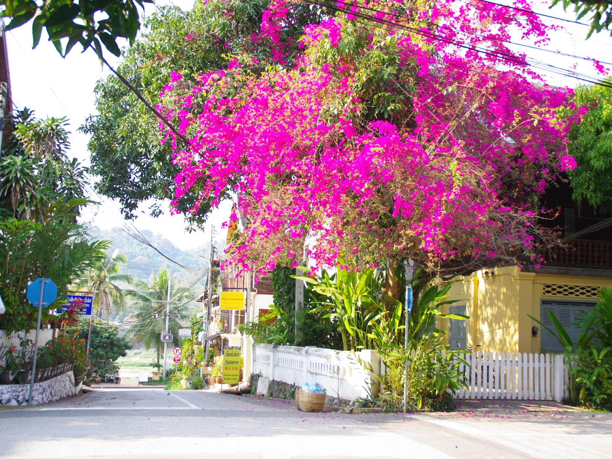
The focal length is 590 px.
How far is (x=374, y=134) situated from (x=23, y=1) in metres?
8.45

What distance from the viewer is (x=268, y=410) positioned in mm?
11883

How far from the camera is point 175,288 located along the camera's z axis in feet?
201

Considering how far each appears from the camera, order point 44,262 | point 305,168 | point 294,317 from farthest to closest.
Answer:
point 294,317, point 44,262, point 305,168

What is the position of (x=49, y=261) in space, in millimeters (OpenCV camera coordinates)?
(-6165, 766, 14297)

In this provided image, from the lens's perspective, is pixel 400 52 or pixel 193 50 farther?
pixel 193 50

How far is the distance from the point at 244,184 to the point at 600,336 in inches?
345

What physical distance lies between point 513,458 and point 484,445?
73 cm

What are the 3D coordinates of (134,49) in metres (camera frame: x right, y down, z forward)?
(-5.04, -5.30, 17.46)

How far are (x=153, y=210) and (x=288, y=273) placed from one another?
5.32 m

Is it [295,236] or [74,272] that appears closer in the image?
[295,236]

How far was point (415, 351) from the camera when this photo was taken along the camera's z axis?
36.8 feet

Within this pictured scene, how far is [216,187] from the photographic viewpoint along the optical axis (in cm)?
1331

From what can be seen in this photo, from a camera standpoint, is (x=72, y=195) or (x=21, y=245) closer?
(x=21, y=245)

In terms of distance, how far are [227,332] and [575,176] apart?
29549 millimetres

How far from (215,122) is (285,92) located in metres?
1.86

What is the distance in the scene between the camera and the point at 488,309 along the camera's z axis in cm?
1798

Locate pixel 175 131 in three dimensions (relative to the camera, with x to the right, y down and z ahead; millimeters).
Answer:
(-2957, -2219, 13456)

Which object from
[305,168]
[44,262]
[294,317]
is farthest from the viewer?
[294,317]

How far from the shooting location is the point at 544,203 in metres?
16.7

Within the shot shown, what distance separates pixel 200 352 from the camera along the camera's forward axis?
137 feet

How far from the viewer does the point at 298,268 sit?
47.7 ft

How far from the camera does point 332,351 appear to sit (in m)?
13.1
